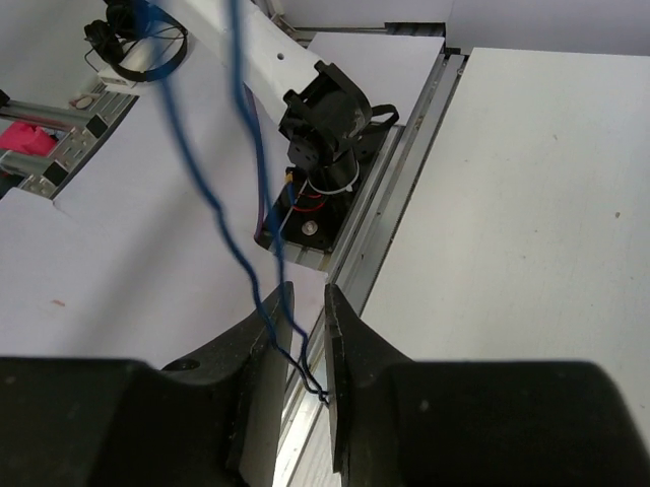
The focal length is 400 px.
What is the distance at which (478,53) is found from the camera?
22.26 inches

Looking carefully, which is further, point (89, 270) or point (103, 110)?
point (103, 110)

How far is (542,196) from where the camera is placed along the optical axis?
0.43 meters

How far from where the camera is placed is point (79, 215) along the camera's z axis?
599 millimetres

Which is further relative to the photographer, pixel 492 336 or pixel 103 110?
pixel 103 110

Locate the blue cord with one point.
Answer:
[208, 198]

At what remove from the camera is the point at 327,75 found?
0.38 metres

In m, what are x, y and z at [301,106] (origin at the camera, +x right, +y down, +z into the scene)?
(-0.023, -0.134, 0.369)

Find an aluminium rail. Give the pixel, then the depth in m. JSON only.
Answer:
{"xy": [376, 233], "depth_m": 0.461}

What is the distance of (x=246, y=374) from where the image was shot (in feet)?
0.23

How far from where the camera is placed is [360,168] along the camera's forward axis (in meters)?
0.50

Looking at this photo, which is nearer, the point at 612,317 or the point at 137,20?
the point at 612,317

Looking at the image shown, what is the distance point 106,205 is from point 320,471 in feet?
1.60

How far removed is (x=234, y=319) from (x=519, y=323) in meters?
0.29

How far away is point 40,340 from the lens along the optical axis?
49.4cm

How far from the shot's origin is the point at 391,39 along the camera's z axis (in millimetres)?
627

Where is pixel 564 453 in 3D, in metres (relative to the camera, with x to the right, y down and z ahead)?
(0.018, 0.015, 0.030)

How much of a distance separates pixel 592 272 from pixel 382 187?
241 millimetres

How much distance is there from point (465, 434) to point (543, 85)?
0.59m
